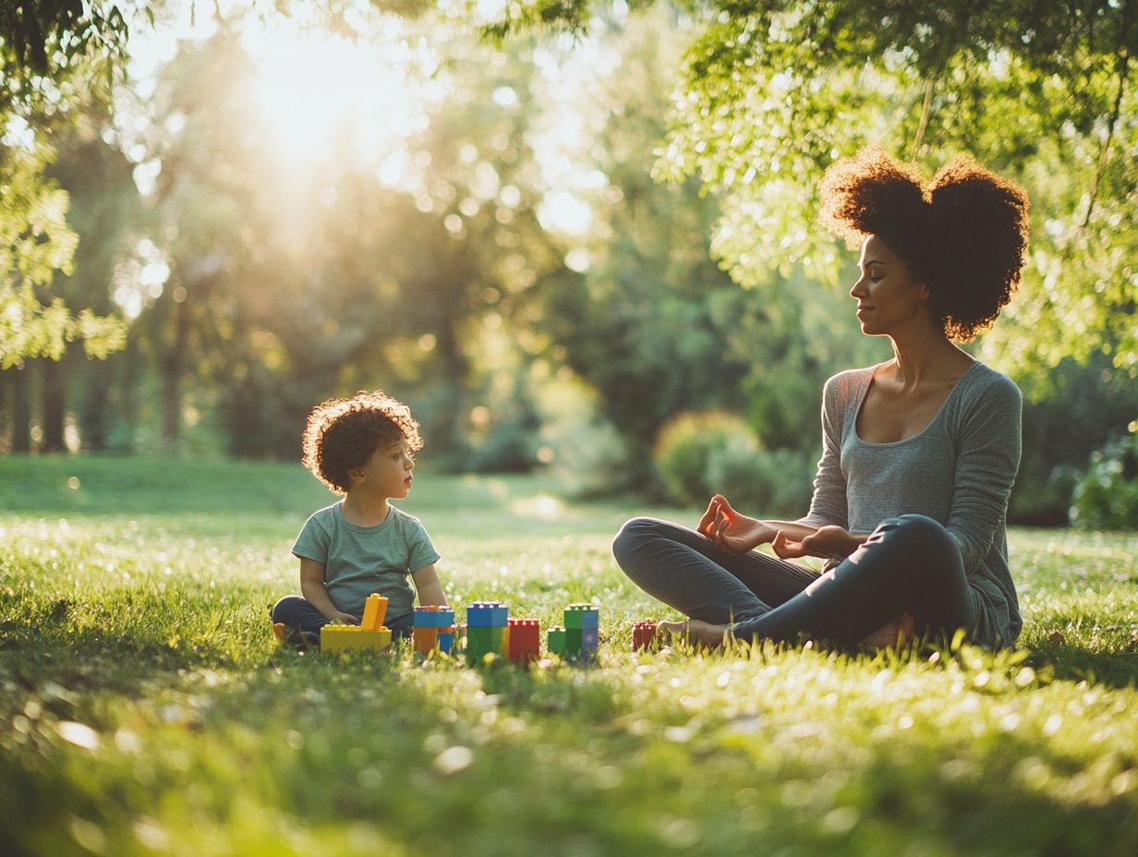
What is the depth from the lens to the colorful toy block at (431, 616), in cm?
424.8
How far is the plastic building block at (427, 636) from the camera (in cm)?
424.6
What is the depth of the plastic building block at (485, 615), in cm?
403.1
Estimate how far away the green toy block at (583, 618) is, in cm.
417.6
